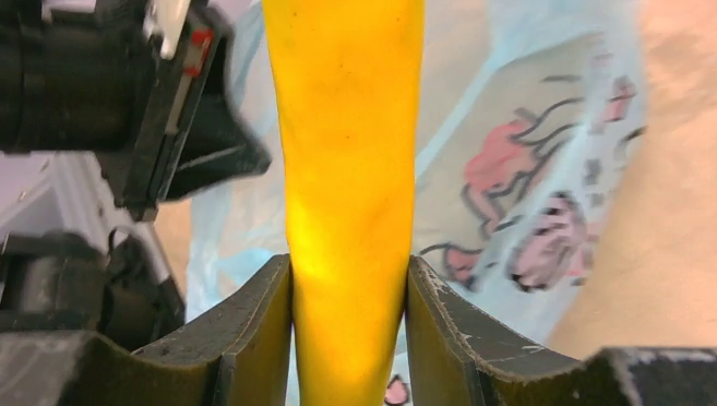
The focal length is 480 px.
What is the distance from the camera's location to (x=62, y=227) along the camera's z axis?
53.9 centimetres

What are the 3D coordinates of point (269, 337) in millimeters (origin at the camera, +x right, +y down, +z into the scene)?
(-17, 25, 88)

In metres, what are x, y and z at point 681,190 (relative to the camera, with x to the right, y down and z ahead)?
(0.233, -0.009, 0.338)

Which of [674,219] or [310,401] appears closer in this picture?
[310,401]

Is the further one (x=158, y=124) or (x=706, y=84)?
(x=706, y=84)

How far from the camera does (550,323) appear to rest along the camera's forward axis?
0.32 m

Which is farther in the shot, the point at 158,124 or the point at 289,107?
the point at 158,124

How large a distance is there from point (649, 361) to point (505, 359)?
1.53 inches

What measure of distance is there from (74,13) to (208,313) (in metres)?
0.15

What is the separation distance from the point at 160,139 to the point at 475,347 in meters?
0.17

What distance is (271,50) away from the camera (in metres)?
0.10

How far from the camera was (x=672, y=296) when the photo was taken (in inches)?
12.31

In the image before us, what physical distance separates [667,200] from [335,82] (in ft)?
1.08

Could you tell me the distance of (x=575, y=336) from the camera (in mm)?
322

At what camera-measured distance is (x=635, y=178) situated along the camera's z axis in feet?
1.16

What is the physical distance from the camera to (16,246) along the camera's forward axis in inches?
12.53

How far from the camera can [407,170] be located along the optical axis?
0.378 ft

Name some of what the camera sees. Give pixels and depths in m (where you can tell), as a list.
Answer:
- bag (541, 170)
- banana (350, 138): 0.105 m
